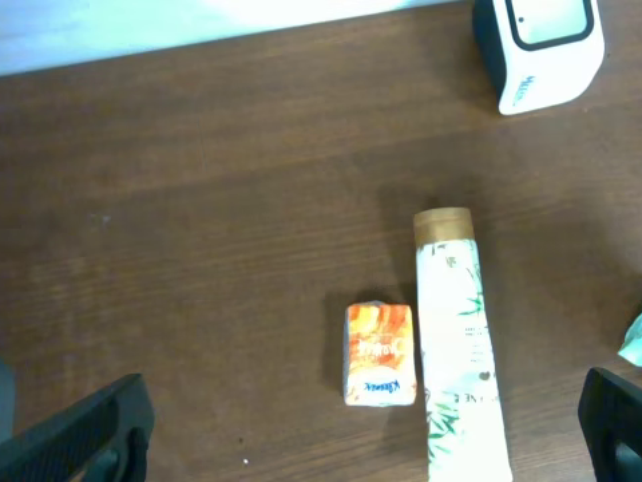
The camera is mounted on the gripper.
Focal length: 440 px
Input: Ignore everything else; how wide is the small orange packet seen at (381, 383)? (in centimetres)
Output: Just about 5.3 centimetres.
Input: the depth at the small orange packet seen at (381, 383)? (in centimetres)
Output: Approximately 33.3 centimetres.
